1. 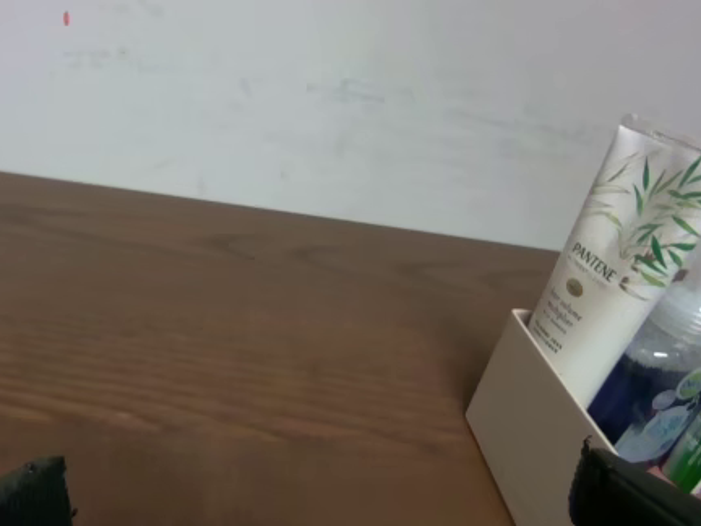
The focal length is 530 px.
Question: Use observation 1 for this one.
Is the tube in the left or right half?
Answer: right

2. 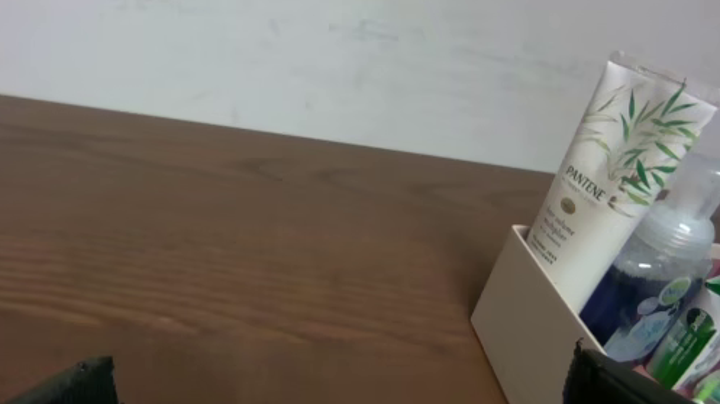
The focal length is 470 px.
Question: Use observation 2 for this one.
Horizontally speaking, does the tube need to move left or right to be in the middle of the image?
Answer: left

